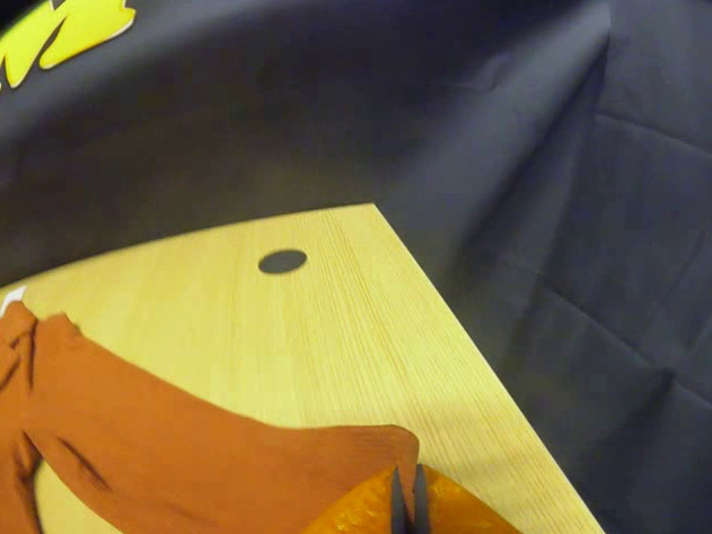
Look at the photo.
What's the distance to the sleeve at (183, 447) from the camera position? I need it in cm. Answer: 20 cm.
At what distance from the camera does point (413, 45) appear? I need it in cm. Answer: 38 cm.
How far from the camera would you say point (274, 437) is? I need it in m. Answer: 0.21 m.
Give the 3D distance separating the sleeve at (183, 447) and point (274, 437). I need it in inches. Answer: 3 in.
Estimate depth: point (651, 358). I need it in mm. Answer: 408 mm.
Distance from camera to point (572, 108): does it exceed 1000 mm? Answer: No.
